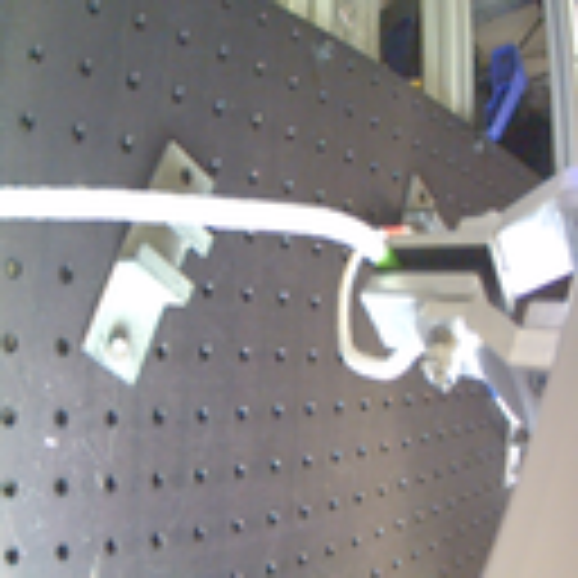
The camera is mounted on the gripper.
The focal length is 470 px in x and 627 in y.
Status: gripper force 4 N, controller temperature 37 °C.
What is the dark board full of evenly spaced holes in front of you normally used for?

It's normally used for bolting down parts and fixtures in chosen positions.

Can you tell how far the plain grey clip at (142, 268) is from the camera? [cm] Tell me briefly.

It's about 19.7 cm away.

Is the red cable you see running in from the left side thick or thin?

It's white, not red, and fairly thick.

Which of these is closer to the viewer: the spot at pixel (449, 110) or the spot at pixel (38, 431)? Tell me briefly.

The spot at pixel (38, 431) is nearer.

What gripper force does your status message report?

4 N

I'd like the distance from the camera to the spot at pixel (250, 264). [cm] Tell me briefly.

About 25.9 cm.

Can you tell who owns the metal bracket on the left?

No, I can't tell who owns it from what I can see.

